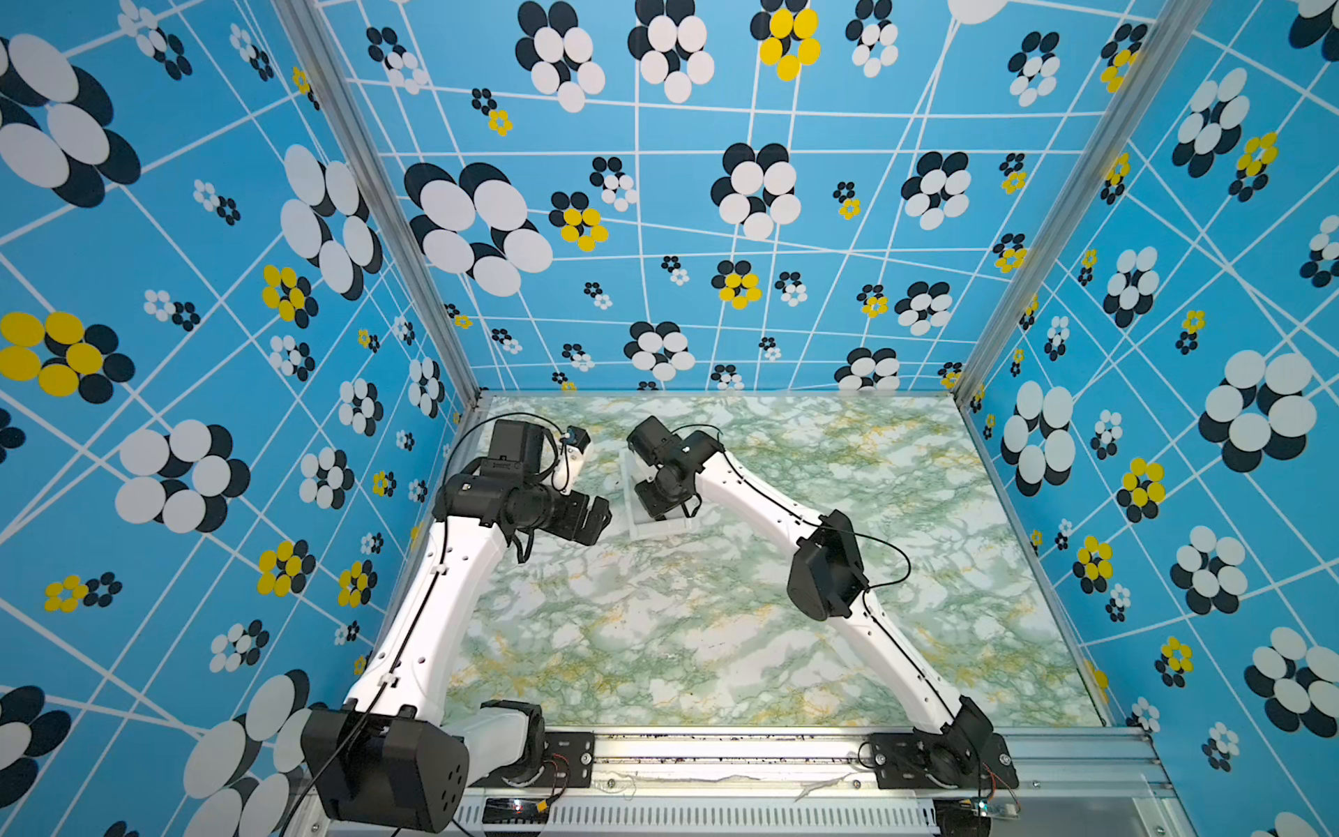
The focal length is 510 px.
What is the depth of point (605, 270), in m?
1.019
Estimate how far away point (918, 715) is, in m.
0.659
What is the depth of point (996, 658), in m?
0.841
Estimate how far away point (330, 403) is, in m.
0.797
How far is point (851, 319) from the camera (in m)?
1.112
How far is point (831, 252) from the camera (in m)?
0.994
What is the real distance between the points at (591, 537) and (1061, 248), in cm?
97.5
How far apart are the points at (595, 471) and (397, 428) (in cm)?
38.4
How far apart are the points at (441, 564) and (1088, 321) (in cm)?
105.3
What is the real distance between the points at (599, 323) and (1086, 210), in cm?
90.7
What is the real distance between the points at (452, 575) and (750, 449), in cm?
75.4
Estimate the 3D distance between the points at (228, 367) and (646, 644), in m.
0.690
